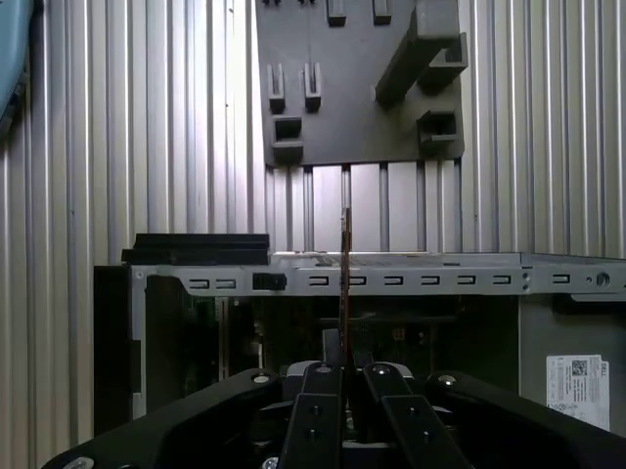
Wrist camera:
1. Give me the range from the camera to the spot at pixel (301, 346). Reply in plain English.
The camera is 15.1 inches from the spot at pixel (301, 346).
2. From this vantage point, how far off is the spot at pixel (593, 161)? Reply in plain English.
It's 16.2 inches away.
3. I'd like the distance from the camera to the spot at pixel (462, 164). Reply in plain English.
15.9 inches, roughly.
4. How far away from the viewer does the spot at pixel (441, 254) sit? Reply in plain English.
Looks like 15.0 inches.
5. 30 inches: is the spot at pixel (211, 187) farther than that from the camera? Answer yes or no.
No.
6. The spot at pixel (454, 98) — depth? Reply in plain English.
About 15.6 inches from the camera.
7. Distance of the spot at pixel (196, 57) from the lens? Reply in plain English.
Somewhere near 15.3 inches.
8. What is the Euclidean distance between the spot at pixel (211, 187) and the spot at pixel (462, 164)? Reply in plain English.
Roughly 10.2 inches in a straight line.
